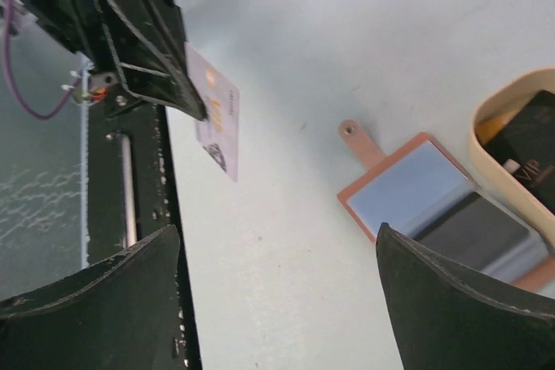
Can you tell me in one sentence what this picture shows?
A black robot gripper holds a thin, pale card-like item over a white table, with a brown-edged board and a cream container off to the right.

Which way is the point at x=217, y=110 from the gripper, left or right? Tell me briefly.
left

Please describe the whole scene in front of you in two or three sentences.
I'm looking down at a white table, with my two dark gripper fingers at the bottom of the view. Another black gripper reaches in from the upper left, holding a thin pale piece with orange markings. To the right are a brown-edged board with blue and dark panels and a cream container with something dark inside.

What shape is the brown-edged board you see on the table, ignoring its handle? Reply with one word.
Rectangle

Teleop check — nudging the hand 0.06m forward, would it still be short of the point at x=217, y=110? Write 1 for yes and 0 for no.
1

